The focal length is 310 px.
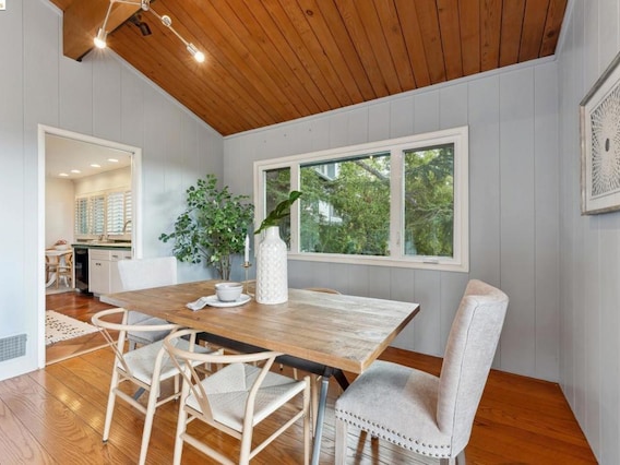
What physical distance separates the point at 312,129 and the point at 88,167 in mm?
4973

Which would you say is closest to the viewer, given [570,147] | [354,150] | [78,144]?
[570,147]

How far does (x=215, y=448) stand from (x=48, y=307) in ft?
14.3

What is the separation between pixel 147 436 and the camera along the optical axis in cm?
141

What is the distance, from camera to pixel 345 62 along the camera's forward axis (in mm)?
2609

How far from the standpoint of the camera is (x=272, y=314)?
1.50 meters

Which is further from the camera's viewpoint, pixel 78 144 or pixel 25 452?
pixel 78 144

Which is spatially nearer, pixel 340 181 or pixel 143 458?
pixel 143 458

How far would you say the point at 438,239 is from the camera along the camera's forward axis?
2.72 m

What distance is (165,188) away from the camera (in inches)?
140

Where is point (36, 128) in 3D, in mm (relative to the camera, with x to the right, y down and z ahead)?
(-2241, -855, 2547)

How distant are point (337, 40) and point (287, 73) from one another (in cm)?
62

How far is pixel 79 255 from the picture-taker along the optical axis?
5473mm

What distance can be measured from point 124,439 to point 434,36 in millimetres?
3212

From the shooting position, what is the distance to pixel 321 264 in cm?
335

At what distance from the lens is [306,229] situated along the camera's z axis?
3553mm

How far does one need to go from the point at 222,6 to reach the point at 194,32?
414 millimetres

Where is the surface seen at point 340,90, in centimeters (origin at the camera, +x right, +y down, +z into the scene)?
(28, -134, 293)

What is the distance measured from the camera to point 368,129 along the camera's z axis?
3.03 m

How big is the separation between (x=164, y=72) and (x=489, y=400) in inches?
159

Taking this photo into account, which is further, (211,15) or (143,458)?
(211,15)

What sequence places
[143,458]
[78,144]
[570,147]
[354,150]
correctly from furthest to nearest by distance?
[78,144] > [354,150] > [570,147] > [143,458]

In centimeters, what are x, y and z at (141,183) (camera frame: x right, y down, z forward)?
(-180, -52, 332)
